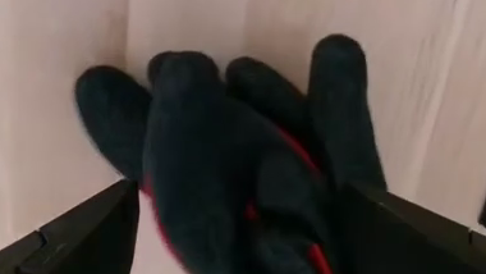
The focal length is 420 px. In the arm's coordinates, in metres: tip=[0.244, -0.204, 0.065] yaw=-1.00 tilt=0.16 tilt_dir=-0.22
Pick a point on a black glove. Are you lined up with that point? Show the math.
Black glove: pixel (234, 169)
Going straight down, the gripper lands at: (228, 172)
Gap right in the picture ≈ 0.002 m
Gap up in the picture ≈ 0.000 m
Picture right, in the arm's axes = (cos(yaw), sin(yaw)) = (cos(-1.00), sin(-1.00)) = (0.540, -0.841)
Picture up, in the arm's axes = (-sin(yaw), cos(yaw)) = (0.841, 0.540)
Move = gap right × picture right + gap up × picture up = 0.002 × (0.540, -0.841) + 0.000 × (0.841, 0.540) = (0.001, -0.002) m
Goal = tip + move = (0.244, -0.204) + (0.001, -0.002) = (0.245, -0.206) m
Distance to move = √(0.001² + (-0.002)²) = 0.002 m
Lined up (within 0.02 m)? 0.002 < 0.02, so yes
